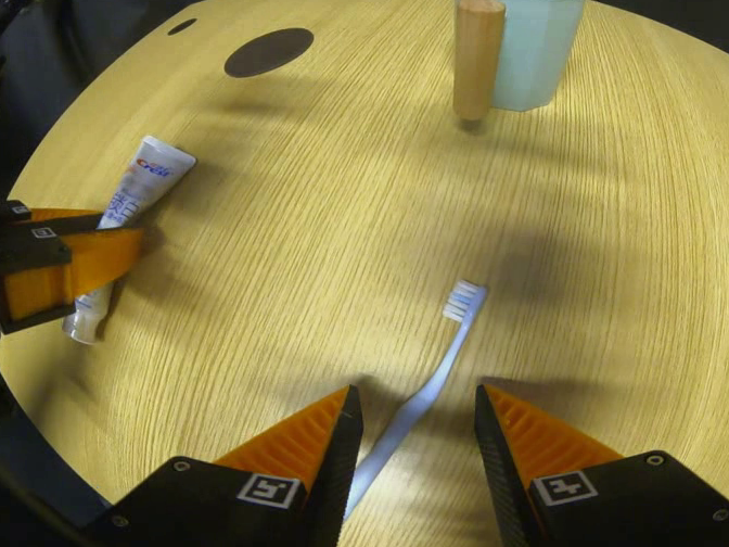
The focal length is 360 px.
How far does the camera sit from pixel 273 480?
0.074 meters

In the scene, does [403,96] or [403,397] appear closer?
[403,397]

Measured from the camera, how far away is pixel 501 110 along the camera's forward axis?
0.191m

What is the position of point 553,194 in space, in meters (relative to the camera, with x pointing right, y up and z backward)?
(0.104, 0.048, -0.167)

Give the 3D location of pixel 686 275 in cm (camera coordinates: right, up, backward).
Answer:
(18.2, -0.6, -13.5)

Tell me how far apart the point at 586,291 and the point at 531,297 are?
0.031 meters

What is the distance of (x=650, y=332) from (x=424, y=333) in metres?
0.121

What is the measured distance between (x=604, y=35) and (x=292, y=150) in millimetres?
336

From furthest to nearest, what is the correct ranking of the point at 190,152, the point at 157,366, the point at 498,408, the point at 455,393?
the point at 190,152
the point at 157,366
the point at 455,393
the point at 498,408

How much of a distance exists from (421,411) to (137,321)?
0.611 feet

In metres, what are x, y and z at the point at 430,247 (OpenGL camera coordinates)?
(0.033, 0.014, -0.171)

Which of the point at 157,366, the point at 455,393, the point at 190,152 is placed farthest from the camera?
the point at 190,152

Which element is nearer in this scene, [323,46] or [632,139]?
[632,139]

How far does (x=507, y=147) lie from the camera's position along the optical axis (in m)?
0.181

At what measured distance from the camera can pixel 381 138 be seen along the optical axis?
0.198 meters

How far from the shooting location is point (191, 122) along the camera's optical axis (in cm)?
24.4

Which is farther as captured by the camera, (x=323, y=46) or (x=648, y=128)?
(x=323, y=46)

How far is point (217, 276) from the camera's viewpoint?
190mm

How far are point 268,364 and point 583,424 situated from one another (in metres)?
0.161

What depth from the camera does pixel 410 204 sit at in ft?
0.592

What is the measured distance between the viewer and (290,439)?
102 millimetres

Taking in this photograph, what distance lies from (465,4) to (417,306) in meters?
0.161

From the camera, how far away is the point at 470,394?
14.6cm
